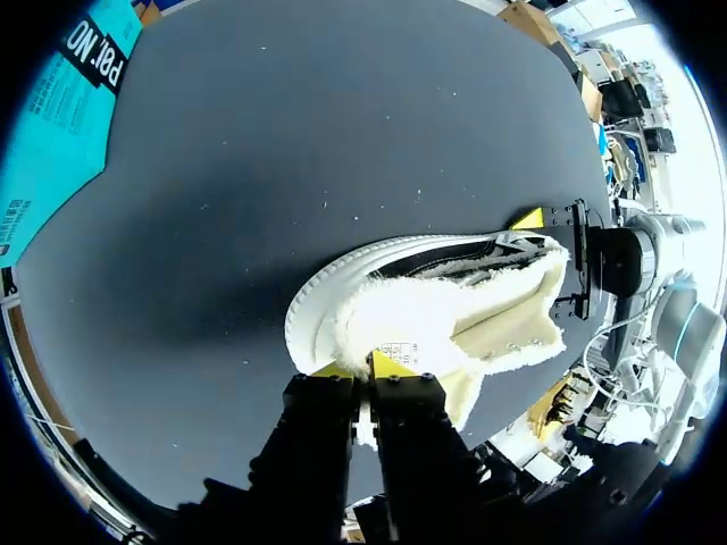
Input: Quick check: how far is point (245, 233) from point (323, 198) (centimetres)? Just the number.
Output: 5.9
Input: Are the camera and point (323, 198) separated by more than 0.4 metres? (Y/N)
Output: N
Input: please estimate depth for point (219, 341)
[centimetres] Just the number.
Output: 15.0
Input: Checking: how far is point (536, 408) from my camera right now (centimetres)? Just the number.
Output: 150.1
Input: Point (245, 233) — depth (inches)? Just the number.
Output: 5.9
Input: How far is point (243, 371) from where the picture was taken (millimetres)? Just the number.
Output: 158
